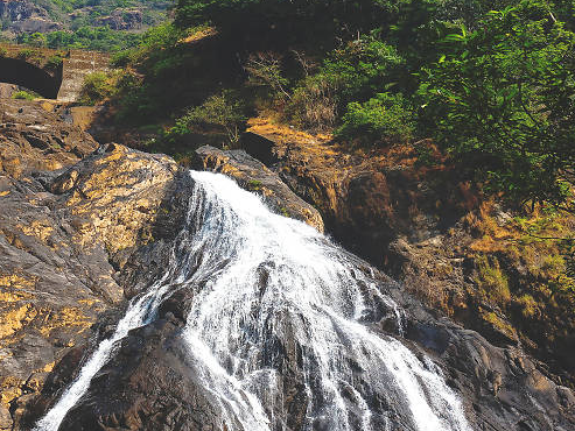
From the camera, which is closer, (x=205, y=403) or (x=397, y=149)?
(x=205, y=403)

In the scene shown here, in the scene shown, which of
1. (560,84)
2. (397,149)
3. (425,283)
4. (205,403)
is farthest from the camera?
(397,149)

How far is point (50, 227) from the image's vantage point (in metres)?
11.6

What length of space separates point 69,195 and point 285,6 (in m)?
14.0

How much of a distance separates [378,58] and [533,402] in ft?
46.5

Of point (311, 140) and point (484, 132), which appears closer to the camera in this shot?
point (484, 132)

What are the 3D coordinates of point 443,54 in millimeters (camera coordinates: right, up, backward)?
(1795, 1874, -6038)

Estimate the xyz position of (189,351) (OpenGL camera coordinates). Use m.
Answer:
(-1.72, -2.38, -8.65)

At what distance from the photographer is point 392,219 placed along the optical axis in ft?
50.2

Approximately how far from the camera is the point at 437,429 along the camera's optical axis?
8.63 m

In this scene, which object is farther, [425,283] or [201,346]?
[425,283]

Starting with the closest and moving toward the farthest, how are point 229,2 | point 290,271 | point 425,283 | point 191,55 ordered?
point 290,271 → point 425,283 → point 229,2 → point 191,55

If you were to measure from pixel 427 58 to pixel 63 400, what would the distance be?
25.4 feet

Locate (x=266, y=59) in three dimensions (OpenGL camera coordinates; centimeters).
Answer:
(-103, 737, -2380)

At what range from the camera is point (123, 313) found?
10.5m

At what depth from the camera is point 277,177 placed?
1652 cm

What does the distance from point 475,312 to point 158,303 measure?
26.8ft

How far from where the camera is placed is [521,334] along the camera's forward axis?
13.0m

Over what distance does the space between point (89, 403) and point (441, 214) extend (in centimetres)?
1111

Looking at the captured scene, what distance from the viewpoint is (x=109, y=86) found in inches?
1090

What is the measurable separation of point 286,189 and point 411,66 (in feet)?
21.4

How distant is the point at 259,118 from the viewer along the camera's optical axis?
2143cm

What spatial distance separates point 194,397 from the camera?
24.5 ft
